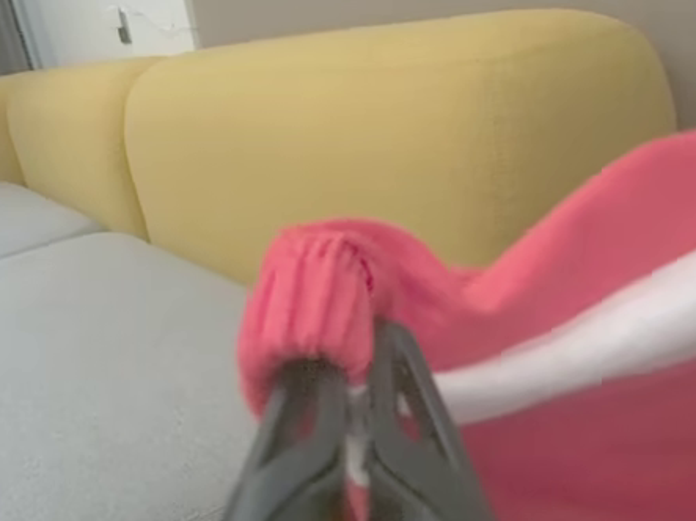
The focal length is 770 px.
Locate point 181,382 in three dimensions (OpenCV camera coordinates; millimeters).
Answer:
(-181, 133, 837)

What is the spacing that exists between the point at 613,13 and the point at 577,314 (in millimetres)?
902

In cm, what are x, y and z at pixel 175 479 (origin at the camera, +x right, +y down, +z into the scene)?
(-15.6, 19.9, 69.2)

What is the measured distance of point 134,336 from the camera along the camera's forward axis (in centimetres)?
99.0

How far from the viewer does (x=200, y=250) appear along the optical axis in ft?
4.67

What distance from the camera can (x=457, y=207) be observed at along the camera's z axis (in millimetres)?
781

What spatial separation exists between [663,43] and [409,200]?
352 mm

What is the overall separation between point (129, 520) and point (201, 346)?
0.30 metres

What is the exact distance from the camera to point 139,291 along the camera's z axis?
118.6 cm

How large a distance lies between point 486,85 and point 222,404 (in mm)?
414

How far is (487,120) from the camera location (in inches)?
29.48

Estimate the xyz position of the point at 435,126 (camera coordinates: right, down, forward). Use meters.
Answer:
(0.090, -0.137, 0.789)

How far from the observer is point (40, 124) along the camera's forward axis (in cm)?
216.9

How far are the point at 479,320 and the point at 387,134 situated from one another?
748 millimetres

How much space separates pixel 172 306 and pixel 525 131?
0.57 metres

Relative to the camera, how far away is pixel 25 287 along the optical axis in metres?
1.29

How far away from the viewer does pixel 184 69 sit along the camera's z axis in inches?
55.50

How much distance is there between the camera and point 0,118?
2.60 meters
